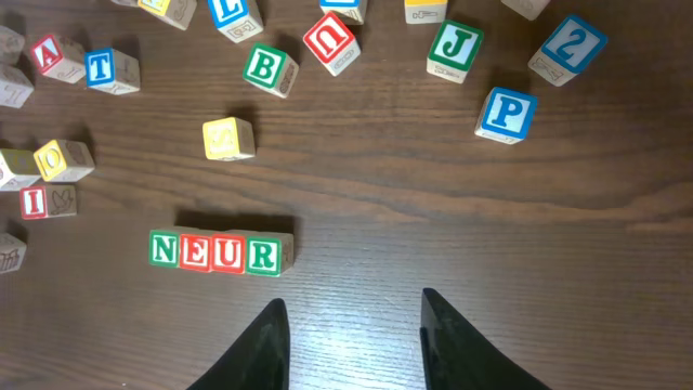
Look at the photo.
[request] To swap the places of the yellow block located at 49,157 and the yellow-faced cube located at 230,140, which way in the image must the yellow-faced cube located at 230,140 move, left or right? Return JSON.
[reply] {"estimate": "left"}
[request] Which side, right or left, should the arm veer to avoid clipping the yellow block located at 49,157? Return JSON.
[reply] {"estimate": "right"}
